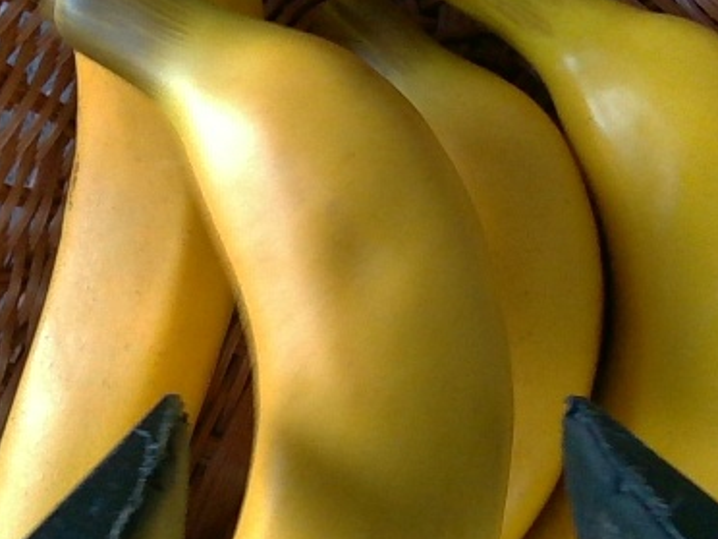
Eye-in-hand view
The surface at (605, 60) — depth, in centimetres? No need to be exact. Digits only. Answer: 14
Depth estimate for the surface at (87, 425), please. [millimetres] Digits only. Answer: 143
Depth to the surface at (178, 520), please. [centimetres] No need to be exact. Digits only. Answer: 9
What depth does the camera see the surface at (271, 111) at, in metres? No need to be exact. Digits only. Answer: 0.11
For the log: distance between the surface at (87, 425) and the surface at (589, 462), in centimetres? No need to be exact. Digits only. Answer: 9
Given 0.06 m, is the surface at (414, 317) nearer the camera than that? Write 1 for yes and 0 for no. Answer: 0
